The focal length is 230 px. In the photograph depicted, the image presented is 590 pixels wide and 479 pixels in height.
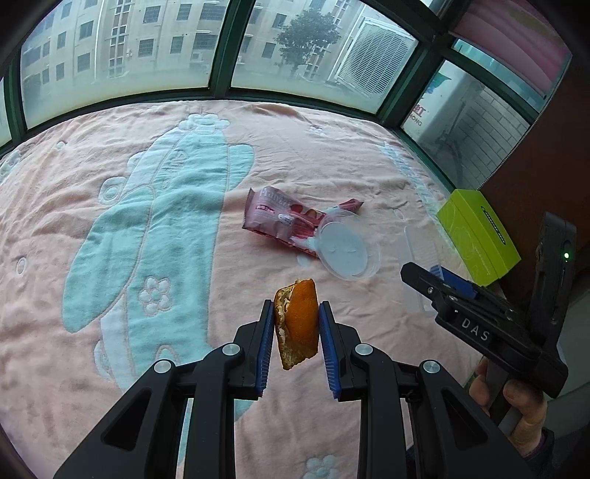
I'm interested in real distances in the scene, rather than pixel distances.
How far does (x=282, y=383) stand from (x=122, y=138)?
1.477 ft

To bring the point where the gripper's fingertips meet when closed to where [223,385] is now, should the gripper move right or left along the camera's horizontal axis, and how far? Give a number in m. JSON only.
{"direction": "left", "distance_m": 0.022}

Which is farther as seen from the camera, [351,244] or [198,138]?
[198,138]

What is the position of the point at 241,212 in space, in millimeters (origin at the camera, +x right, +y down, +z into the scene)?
(-66, -47, 274)

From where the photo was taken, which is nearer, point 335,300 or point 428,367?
point 428,367

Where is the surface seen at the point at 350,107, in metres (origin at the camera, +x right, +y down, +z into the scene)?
(0.195, -0.504, 0.666)

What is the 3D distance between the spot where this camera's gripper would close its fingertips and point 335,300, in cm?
12.7

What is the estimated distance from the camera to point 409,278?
6.90 inches

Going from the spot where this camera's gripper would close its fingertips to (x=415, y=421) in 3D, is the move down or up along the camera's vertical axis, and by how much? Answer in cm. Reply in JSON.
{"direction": "down", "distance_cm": 2.3}

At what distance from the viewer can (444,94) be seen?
0.66 m

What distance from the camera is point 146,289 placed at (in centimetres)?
18.8

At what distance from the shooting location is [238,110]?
42.9cm

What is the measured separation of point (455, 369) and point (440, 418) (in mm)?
304

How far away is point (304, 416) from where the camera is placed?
16.7 cm

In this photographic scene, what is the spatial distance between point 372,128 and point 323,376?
0.73 m

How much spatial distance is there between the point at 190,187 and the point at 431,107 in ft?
3.50

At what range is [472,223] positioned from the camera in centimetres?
36.1

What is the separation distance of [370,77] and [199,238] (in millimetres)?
760

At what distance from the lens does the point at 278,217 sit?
0.26 metres

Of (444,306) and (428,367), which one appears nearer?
(428,367)

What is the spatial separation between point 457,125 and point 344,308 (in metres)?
1.18

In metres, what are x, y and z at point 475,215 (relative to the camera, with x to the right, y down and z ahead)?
(0.368, -0.072, 0.351)

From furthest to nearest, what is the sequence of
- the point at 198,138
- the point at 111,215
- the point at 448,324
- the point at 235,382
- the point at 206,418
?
the point at 198,138 → the point at 111,215 → the point at 448,324 → the point at 235,382 → the point at 206,418

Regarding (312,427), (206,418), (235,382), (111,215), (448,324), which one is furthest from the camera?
(111,215)

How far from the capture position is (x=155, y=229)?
0.22 meters

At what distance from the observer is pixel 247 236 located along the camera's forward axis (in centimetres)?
25.8

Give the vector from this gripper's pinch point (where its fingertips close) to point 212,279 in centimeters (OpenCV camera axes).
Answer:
(-8.2, -0.6, 8.6)
